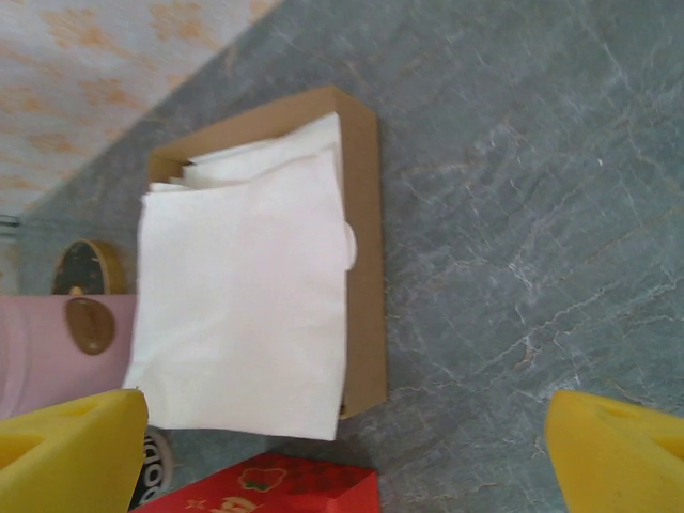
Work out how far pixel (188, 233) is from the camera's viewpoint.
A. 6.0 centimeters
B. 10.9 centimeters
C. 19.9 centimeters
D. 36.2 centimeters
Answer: D
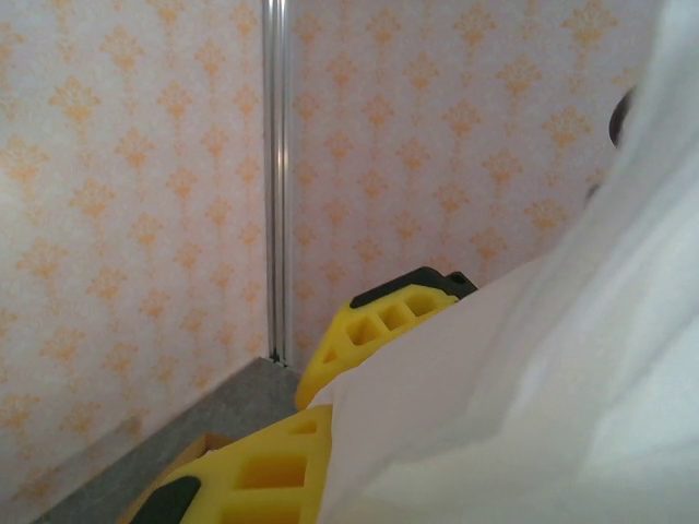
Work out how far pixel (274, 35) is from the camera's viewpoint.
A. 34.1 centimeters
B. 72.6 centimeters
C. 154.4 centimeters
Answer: B
